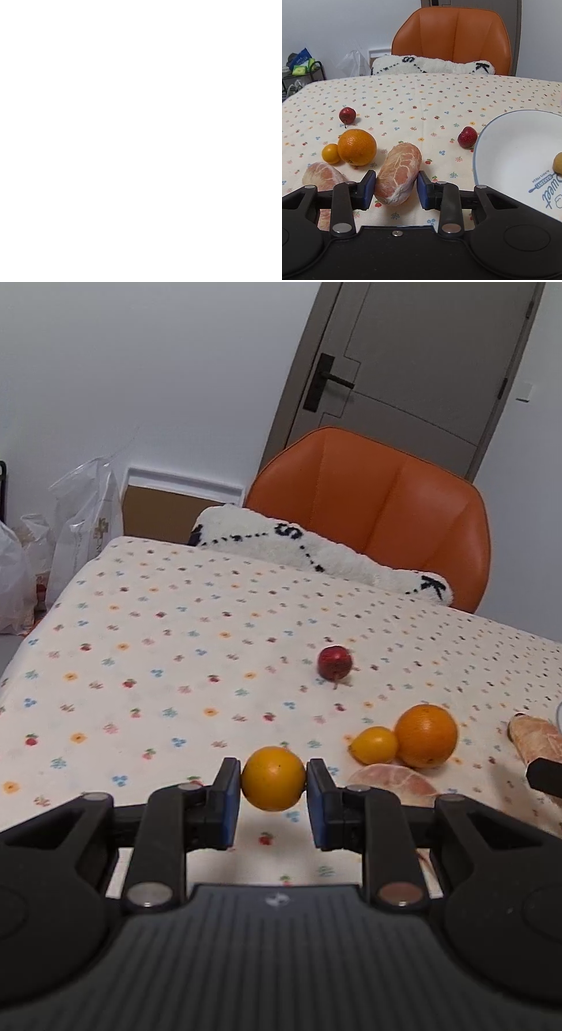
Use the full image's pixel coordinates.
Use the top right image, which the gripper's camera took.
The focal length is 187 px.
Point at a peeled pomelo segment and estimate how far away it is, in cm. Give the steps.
Position in the image: (398, 173)
Edges: (381, 168), (415, 180)
Size in pixels = √((415 − 381)² + (180 − 168)²) = 36 px
Real size ≈ 2.7 cm
Distance = focal length × real size ÷ size in pixels = 187 × 2.7 ÷ 36 = 14.0 cm
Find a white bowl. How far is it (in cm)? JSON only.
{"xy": [514, 145], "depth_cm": 18.6}
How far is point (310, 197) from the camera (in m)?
0.078
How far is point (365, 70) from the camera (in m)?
1.511
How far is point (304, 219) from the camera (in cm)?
5.7
